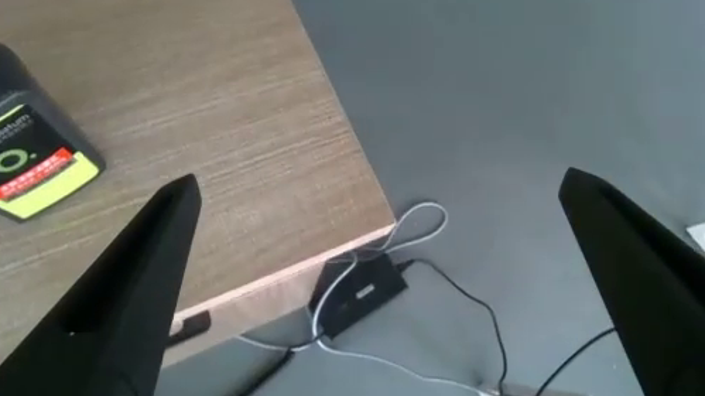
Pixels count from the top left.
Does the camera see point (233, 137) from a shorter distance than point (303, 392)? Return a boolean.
True
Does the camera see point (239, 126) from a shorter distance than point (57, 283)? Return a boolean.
False
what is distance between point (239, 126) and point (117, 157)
Estimated: 8.0 centimetres.
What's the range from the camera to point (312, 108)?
The depth is 32.4 centimetres.
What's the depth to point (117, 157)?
It's about 29.3 centimetres away.
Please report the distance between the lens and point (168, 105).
Point (168, 105) sits about 30.9 centimetres away.
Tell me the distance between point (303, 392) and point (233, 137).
That's roughly 79.4 centimetres.
